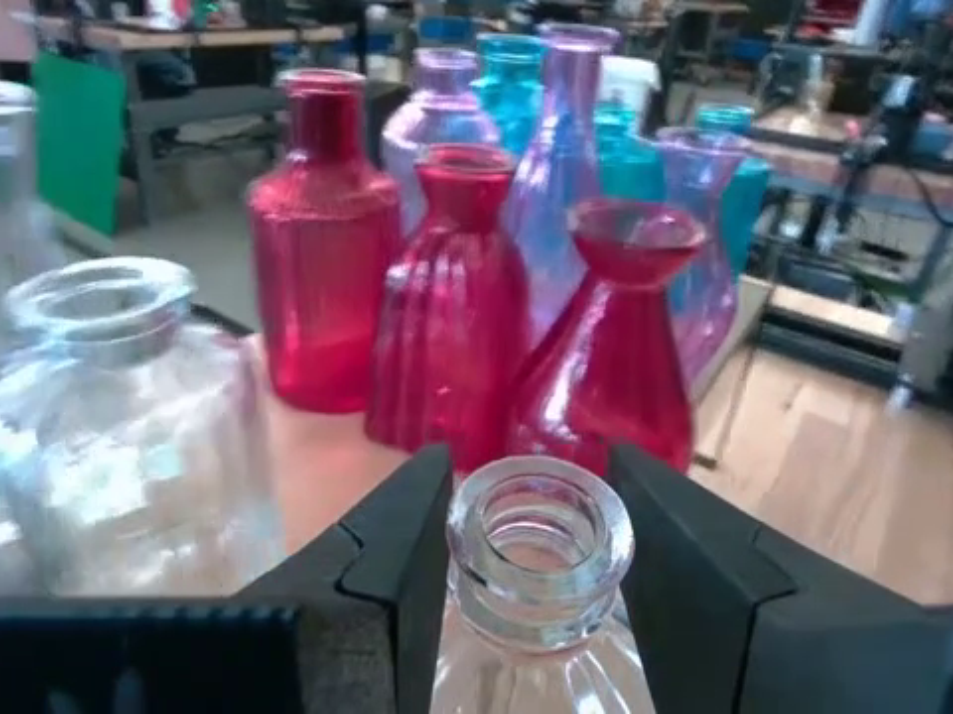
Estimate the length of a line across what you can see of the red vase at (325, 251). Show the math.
True size ≈ 12.8 cm
Endpoints: (315, 71), (334, 411)
Size in the image = sqrt((334 - 315)^2 + (411 - 71)^2) = 341 px
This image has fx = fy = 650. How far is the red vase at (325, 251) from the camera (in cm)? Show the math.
Distance from the camera = focal length * true size / size in the image = 650 * 12.8 / 341 = 24.4 cm
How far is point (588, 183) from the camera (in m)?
0.297
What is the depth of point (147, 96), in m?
3.077
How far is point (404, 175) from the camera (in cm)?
31.7
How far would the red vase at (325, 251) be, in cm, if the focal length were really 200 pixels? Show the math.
Distance from the camera = focal length * true size / size in the image = 200 * 12.8 / 341 = 7.5 cm
